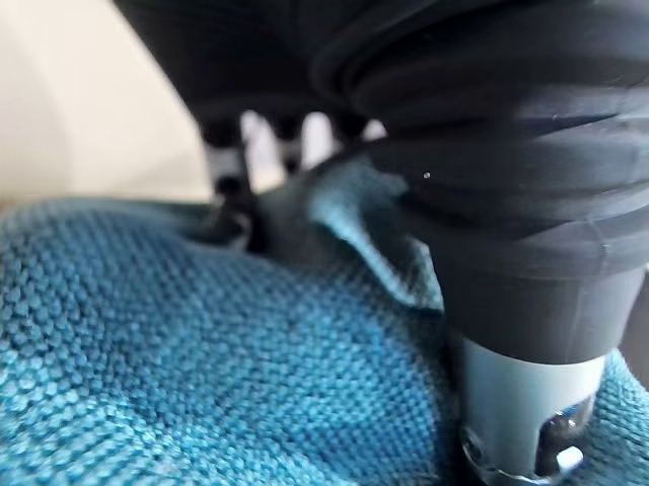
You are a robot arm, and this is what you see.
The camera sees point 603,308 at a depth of 0.073 m.
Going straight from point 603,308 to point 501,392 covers 0.032 m.
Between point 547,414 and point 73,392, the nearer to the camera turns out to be point 73,392.
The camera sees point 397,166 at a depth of 0.069 m.
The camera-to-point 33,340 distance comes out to 0.064 m.
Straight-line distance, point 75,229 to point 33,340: 0.027 m.
